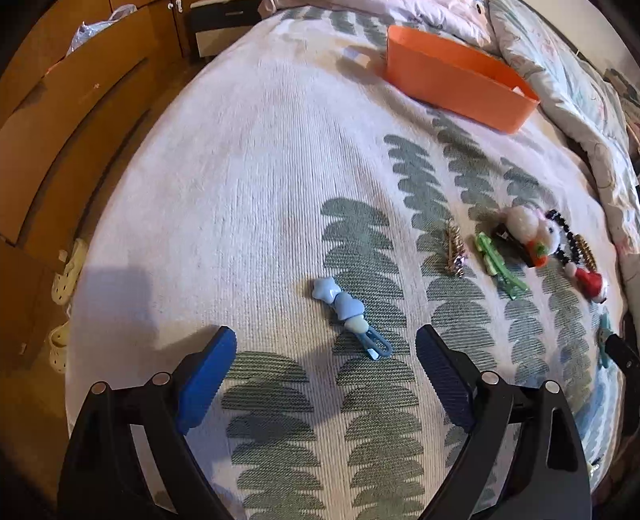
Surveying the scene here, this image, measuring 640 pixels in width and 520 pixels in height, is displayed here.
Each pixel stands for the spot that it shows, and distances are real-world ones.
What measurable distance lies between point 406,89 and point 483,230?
6.94 inches

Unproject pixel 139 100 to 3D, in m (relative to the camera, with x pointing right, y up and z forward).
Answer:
(-0.686, 0.606, 0.604)

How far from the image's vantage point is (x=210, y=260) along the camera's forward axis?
0.428ft

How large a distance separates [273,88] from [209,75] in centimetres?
12.1

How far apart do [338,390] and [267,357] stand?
4.1 centimetres

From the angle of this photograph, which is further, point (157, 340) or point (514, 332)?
point (514, 332)

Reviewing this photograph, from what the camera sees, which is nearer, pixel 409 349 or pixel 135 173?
pixel 409 349

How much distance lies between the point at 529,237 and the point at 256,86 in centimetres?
28.3

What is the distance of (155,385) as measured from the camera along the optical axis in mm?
64

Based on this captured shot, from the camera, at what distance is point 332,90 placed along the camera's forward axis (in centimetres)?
20.6

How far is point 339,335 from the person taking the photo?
12.9 centimetres

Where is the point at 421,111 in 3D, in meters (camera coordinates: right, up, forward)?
(0.100, 0.147, 0.199)

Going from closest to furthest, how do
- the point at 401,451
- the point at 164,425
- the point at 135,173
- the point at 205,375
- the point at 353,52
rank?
the point at 164,425 < the point at 205,375 < the point at 401,451 < the point at 135,173 < the point at 353,52

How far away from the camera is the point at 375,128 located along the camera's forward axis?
19.2 cm

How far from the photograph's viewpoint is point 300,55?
23.3 centimetres

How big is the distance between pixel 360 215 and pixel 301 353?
0.091 metres

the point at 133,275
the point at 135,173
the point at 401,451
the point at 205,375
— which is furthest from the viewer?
the point at 135,173

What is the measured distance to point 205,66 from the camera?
0.269 m

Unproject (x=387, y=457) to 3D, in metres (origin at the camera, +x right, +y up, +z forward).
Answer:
(0.038, -0.111, 0.103)

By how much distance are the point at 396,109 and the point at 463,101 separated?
8.7 cm

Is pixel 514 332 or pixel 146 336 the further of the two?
pixel 514 332

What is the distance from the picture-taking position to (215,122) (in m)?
0.179

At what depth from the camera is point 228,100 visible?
7.57 inches
